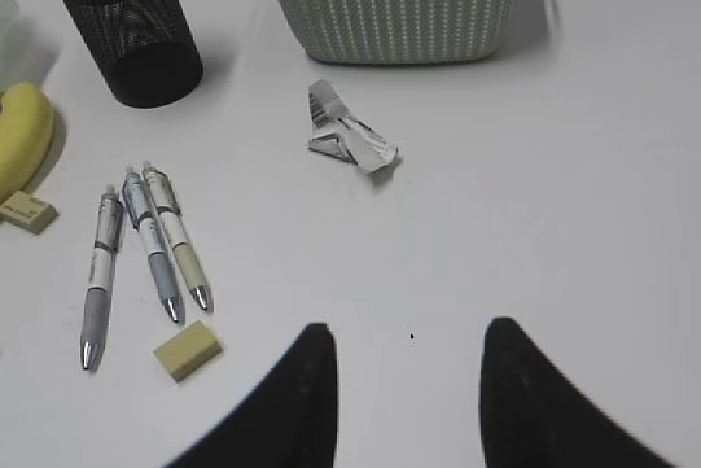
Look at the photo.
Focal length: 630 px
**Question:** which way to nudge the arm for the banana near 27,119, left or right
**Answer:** Looks like left.

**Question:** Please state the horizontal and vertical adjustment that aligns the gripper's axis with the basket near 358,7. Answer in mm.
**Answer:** Move the gripper 30 millimeters to the left and 36 millimeters up.

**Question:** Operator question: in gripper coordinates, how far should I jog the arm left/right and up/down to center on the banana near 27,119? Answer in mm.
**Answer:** To line the gripper up with the banana near 27,119 in its own frame, it should move 263 millimeters to the left and 37 millimeters down.

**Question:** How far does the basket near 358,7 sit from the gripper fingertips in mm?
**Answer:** 391 millimeters from the fingertips.

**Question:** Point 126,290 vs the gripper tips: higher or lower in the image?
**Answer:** Point 126,290 is higher in the image.

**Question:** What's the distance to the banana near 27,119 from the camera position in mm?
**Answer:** That's 452 millimeters.

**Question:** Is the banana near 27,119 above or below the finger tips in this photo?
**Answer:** The banana near 27,119 appears above the finger tips in the photo.

